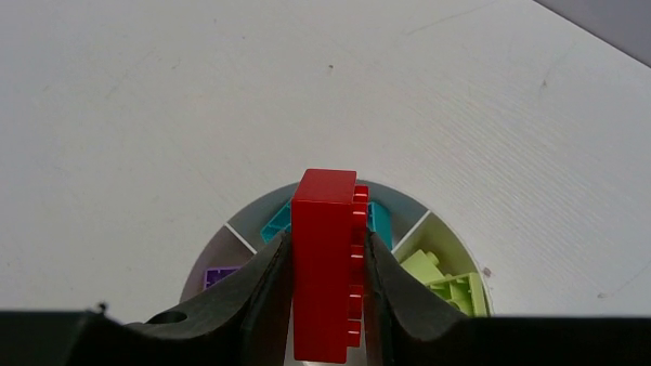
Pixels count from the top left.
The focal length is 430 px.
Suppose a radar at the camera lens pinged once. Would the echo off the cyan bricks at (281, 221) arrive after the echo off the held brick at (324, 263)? Yes
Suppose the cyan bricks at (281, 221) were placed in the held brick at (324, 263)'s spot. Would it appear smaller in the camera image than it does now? No
